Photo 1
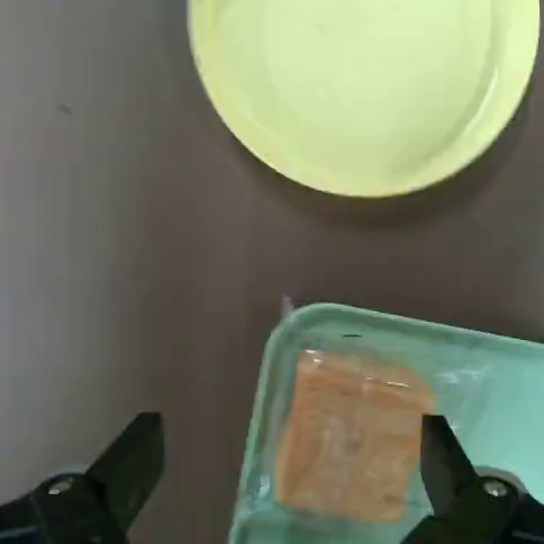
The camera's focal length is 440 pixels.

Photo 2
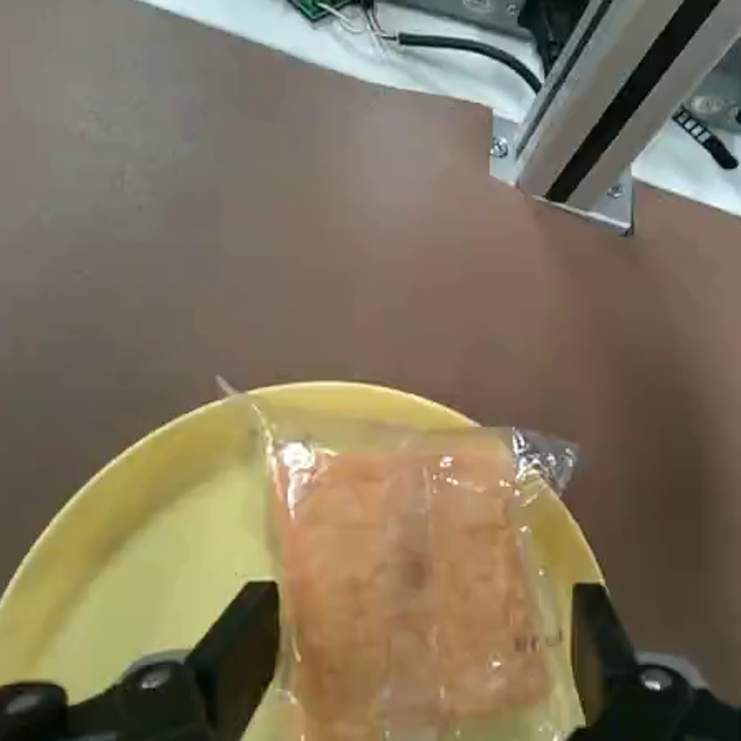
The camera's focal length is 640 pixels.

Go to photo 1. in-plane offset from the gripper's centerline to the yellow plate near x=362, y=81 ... Right 3.1 centimeters and up 14.9 centimeters.
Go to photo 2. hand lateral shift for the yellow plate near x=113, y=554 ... Left 9.5 centimeters.
